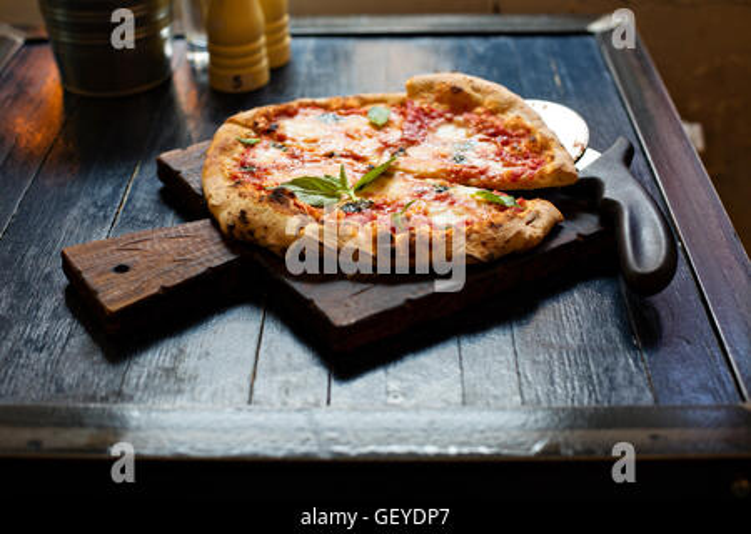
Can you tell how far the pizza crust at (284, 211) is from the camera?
37.7in
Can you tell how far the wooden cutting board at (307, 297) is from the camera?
35.4in
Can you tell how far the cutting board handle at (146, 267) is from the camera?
37.0in
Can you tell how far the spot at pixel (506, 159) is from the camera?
41.1in
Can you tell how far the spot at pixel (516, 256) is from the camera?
37.4in
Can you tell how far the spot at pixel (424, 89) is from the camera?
45.2in
